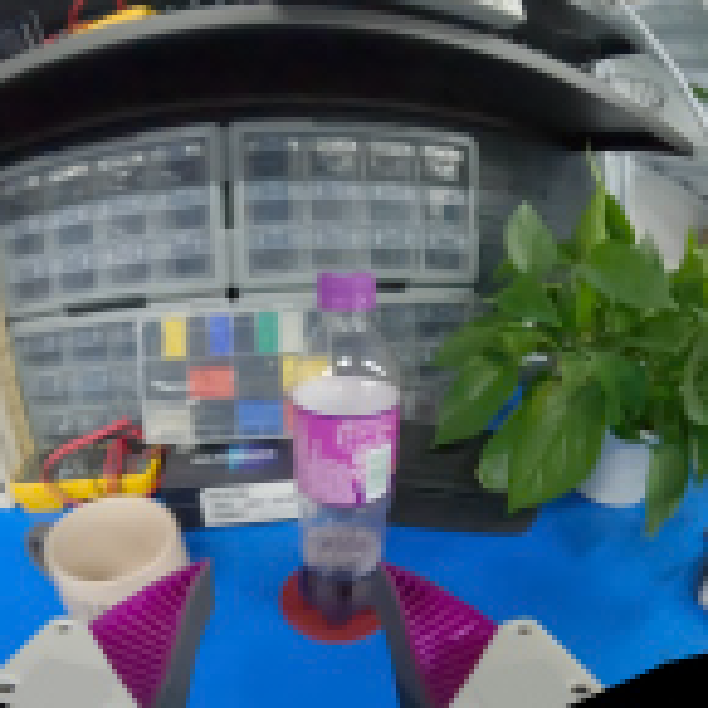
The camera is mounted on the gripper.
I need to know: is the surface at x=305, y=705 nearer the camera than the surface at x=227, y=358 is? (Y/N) Y
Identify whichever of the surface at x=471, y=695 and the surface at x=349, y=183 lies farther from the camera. the surface at x=349, y=183
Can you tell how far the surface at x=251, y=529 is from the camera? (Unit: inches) roughly 14.4 in
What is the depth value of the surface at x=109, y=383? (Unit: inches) roughly 17.0 in
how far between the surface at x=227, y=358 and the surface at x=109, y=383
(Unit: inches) roughly 6.3 in
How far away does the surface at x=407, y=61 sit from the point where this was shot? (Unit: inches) roughly 13.5 in
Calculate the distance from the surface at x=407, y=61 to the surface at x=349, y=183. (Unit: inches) roughly 6.0 in
